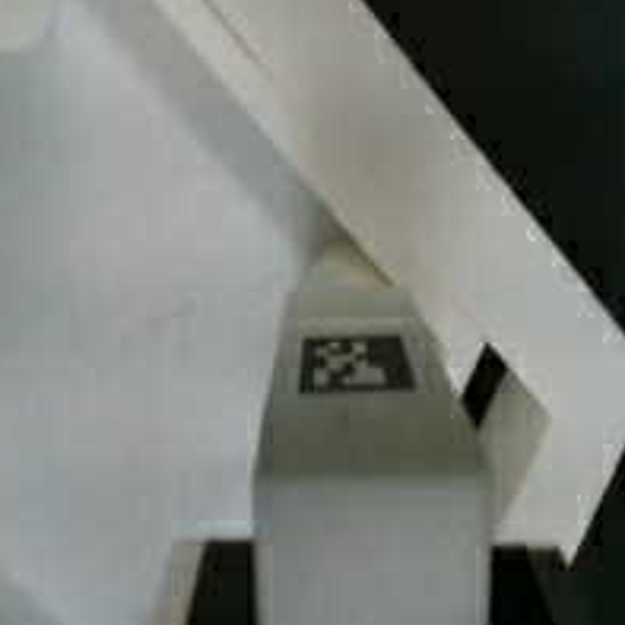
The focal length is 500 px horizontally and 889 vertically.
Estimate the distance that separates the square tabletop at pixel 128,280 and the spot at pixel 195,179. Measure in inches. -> approximately 1.1 inches
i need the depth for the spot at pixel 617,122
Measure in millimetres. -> approximately 146 millimetres
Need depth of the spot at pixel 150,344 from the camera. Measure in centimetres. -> approximately 16.0 centimetres
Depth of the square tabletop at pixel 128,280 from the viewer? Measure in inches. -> approximately 6.2 inches
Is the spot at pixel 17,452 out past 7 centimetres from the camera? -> yes
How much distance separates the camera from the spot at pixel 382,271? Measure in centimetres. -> approximately 12.9 centimetres
